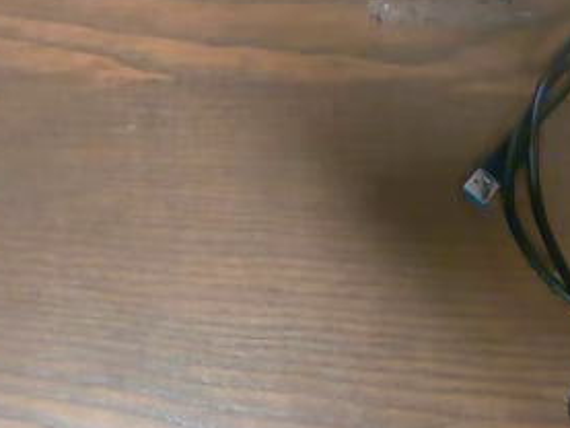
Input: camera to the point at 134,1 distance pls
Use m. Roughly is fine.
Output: 0.35 meters
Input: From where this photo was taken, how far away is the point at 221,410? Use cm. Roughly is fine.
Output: 30 centimeters
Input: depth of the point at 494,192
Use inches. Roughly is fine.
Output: 12 inches
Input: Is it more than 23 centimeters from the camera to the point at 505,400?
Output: yep
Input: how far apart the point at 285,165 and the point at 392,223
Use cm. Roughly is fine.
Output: 6 centimeters
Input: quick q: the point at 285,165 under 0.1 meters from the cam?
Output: nope
